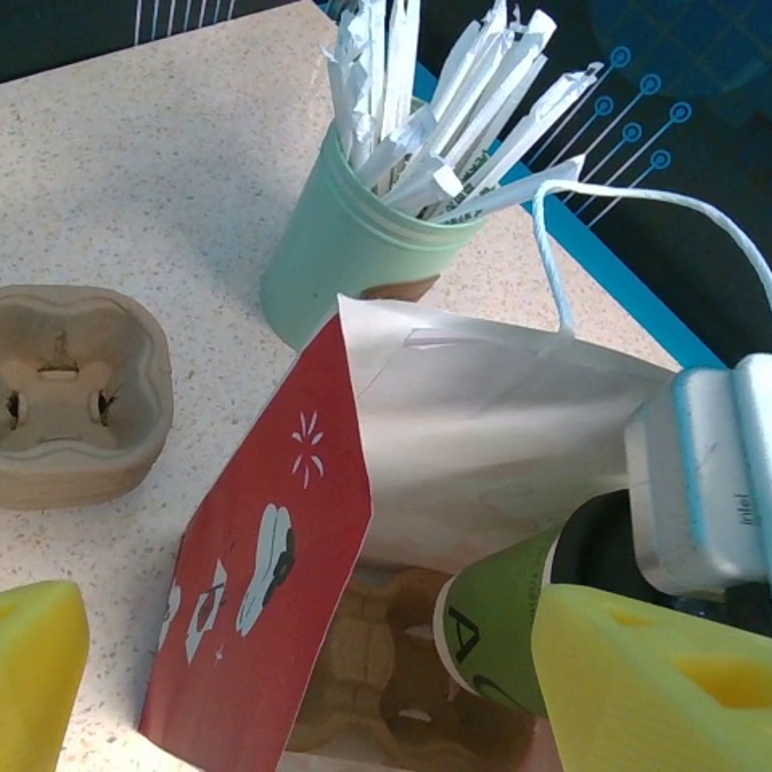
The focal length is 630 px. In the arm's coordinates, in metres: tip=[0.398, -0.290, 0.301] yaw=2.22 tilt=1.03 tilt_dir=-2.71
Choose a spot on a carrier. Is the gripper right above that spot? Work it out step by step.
Carrier: pixel (406, 660)
Going straight down, the gripper lands at: (131, 704)
Gap right in the picture ≈ 0.143 m
Gap up in the picture ≈ 0.025 m
Picture right, in the arm's axes = (cos(yaw), sin(yaw)) = (cos(2.22), sin(2.22)) = (-0.605, 0.797)
Picture up, in the arm's axes = (-sin(yaw), cos(yaw)) = (-0.797, -0.605)
Move = gap right × picture right + gap up × picture up = 0.143 × (-0.605, 0.797) + 0.025 × (-0.797, -0.605) = (-0.106, 0.099) m
New position = tip + move = (0.398, -0.290) + (-0.106, 0.099) = (0.292, -0.191) m
Length of the move = √((-0.106)² + 0.099²) = 0.145 m
Lined up (within 0.02 m)? 0.145 ≥ 0.02, so no
